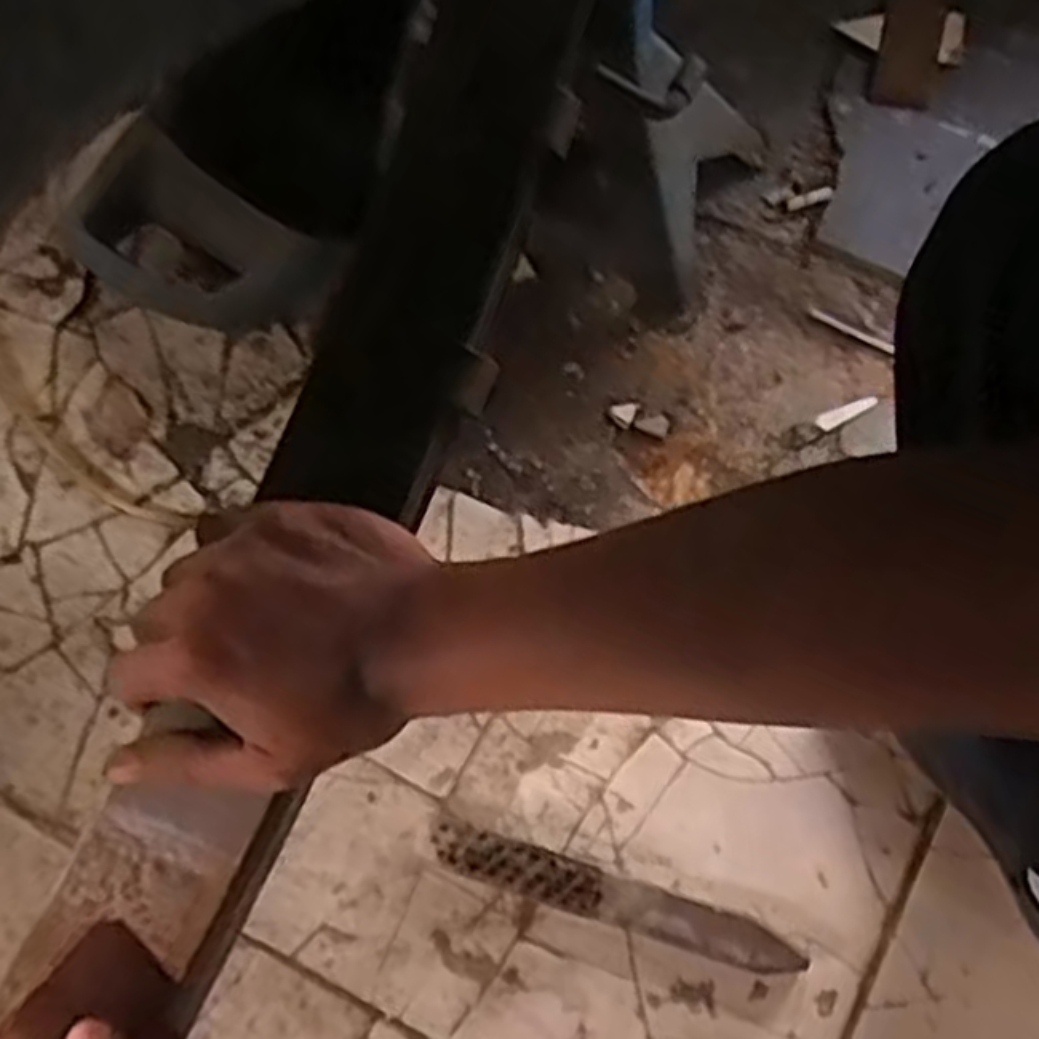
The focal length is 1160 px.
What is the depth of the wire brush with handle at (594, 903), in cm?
67.3
